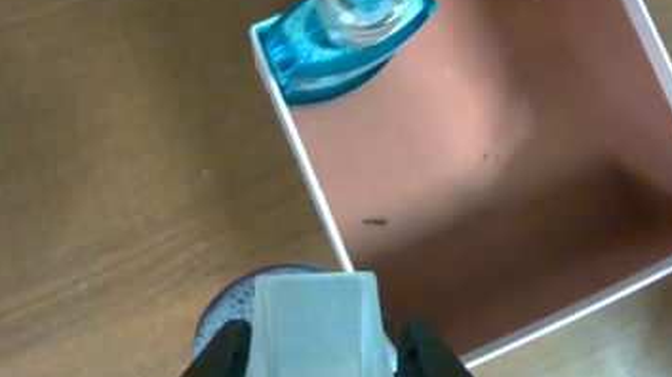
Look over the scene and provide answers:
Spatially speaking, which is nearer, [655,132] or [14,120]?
[655,132]

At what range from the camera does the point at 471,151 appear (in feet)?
1.296

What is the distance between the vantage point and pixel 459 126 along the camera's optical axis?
0.394 meters

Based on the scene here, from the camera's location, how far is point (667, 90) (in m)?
0.316

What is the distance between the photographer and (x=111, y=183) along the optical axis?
377mm

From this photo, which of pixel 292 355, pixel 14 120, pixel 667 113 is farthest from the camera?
pixel 14 120

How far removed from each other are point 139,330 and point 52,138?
12.8 cm

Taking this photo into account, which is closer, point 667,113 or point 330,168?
point 667,113

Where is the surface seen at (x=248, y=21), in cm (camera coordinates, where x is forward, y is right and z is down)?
(38.4, -5.5, -10.6)

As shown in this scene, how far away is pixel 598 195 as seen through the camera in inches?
15.79

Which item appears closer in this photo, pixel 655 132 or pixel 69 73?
pixel 655 132

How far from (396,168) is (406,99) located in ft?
0.145

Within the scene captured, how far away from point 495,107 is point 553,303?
0.415ft

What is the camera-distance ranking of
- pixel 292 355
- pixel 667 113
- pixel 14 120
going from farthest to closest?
1. pixel 14 120
2. pixel 667 113
3. pixel 292 355

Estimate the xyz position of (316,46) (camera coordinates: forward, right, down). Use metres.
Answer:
(0.250, -0.008, -0.058)

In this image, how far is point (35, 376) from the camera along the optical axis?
375 millimetres

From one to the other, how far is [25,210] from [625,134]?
14.48 inches

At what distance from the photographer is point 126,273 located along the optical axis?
0.378 meters

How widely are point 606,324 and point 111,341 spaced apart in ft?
1.013

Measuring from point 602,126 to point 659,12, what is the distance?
90 mm

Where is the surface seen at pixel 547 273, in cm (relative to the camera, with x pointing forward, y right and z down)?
(39.8, 13.4, 5.3)

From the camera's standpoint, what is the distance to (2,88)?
1.220ft

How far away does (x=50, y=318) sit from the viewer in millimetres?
375
